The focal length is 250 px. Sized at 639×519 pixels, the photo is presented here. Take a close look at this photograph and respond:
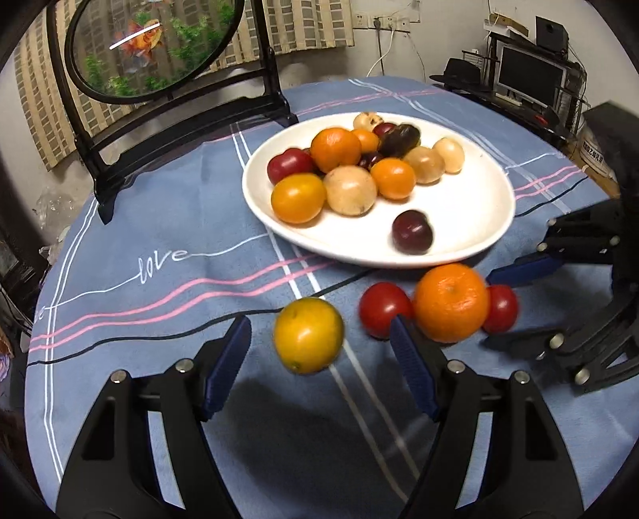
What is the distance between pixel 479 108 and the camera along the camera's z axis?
0.37m

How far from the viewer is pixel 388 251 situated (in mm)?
165

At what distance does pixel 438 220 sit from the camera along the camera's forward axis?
185 mm

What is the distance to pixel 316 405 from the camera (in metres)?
0.11

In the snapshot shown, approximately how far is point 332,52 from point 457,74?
0.61 meters

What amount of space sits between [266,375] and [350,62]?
3.946 ft

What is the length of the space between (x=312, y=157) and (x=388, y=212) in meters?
0.08

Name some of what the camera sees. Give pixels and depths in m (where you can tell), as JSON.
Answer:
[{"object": "yellow fruit", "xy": [308, 335], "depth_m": 0.110}, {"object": "red fruit", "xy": [384, 309], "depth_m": 0.124}, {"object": "monitor", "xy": [530, 78]}, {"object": "blue cloth", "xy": [159, 223], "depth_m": 0.228}, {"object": "white plate", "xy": [459, 223], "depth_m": 0.180}]

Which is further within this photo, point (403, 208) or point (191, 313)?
point (403, 208)

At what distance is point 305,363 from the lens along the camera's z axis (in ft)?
0.36

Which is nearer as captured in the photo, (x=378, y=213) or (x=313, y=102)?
(x=378, y=213)

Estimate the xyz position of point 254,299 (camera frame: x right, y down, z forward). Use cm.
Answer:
(-4.4, 3.1, 15.9)

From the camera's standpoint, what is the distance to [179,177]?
0.29 m

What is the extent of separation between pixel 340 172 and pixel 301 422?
0.569ft

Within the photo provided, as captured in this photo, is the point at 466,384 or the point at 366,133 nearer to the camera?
the point at 466,384

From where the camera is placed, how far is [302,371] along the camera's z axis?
0.367 ft

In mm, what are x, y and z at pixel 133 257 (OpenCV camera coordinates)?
(-190, 5, 199)

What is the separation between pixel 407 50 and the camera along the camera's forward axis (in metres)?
0.86
